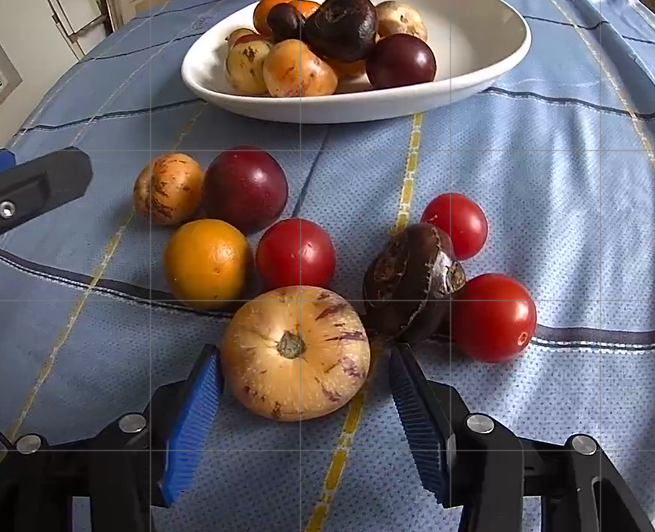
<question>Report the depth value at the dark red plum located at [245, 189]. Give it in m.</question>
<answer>Somewhere near 0.150 meters.</answer>
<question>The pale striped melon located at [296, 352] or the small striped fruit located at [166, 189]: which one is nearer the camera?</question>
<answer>The pale striped melon.</answer>
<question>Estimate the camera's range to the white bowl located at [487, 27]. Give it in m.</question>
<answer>I'd estimate 0.224 meters.</answer>
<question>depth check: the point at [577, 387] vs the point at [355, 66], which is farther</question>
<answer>It's the point at [355, 66].</answer>
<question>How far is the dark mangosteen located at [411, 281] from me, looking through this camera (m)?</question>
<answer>I'd estimate 0.112 meters.</answer>
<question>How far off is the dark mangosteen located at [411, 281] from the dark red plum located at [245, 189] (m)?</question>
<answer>About 0.080 meters, straight-line.</answer>
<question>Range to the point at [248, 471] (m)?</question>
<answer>That's 0.110 meters.</answer>
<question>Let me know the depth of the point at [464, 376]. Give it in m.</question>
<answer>Maybe 0.118 meters.</answer>
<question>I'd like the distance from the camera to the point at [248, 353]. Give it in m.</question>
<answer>The point at [248, 353] sits about 0.107 meters away.</answer>
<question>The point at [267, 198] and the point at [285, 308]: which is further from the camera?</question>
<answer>The point at [267, 198], I'd say.</answer>
